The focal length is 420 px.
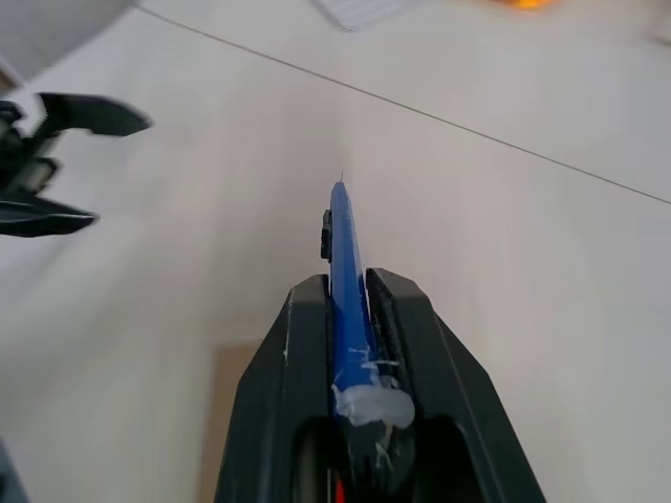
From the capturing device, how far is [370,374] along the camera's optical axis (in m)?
0.063

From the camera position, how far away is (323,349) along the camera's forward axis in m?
0.066

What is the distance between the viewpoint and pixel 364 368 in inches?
2.53

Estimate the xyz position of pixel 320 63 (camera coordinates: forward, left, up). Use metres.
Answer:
(0.394, 0.009, 0.182)

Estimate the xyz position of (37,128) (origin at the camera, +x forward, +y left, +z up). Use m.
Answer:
(0.245, 0.176, 0.075)

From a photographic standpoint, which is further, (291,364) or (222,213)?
(222,213)

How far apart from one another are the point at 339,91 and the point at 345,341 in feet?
1.112

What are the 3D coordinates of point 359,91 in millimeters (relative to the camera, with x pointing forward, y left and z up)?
(368, -27, 144)

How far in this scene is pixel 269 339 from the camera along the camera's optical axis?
0.232ft

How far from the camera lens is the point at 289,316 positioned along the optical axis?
2.87 inches

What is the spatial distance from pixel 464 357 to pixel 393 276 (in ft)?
0.082

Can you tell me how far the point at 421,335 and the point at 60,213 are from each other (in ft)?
0.804

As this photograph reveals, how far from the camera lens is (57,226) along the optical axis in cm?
24.1

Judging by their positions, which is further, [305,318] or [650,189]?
[650,189]

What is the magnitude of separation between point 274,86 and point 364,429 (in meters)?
0.379

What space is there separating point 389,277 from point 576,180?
9.97 inches

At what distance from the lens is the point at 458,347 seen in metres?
0.069

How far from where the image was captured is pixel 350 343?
0.222 ft

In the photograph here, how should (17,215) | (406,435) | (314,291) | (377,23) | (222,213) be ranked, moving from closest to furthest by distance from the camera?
(406,435) → (314,291) → (17,215) → (222,213) → (377,23)

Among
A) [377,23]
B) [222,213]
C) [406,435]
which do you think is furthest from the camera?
[377,23]

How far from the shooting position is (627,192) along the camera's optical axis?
10.37 inches

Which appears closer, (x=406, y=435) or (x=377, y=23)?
(x=406, y=435)

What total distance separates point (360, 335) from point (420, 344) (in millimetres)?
10
